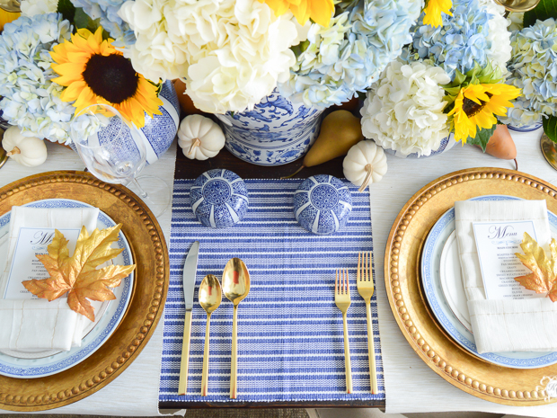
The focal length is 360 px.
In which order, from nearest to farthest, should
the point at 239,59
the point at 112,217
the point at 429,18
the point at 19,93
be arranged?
the point at 239,59 → the point at 429,18 → the point at 19,93 → the point at 112,217

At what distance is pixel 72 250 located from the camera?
2.12 feet

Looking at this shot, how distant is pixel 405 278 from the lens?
26.1 inches

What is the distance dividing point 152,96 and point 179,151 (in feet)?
0.70

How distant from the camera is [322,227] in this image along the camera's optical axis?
2.26 feet

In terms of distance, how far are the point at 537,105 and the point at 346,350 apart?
547 millimetres

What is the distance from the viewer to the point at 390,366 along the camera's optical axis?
24.8 inches

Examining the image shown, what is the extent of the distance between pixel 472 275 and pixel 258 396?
43 centimetres

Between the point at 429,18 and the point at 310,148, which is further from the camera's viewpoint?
the point at 310,148

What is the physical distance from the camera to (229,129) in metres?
0.72

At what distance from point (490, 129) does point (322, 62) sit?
41cm

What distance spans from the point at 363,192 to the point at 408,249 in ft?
0.49

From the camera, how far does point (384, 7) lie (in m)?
0.39

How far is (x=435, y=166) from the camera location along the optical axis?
77 cm

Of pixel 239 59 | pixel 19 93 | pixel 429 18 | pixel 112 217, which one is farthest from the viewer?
pixel 112 217

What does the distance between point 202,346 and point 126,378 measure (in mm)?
137

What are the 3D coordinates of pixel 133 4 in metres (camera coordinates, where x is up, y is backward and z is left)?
(0.20, -0.36, 0.15)

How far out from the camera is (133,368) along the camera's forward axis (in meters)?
0.62

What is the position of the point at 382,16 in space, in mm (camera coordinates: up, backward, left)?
(214, -400, -115)

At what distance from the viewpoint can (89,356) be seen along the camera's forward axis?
24.0 inches

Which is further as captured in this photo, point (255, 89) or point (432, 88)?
point (432, 88)

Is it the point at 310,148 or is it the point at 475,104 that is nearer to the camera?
the point at 475,104

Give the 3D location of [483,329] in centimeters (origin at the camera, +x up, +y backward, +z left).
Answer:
(-20, -60, -34)
